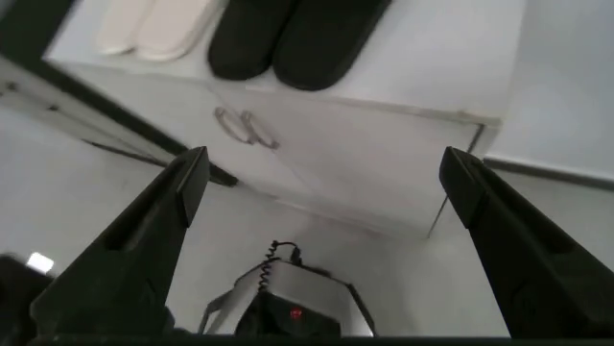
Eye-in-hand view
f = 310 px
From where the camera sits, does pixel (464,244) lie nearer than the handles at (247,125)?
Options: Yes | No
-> No
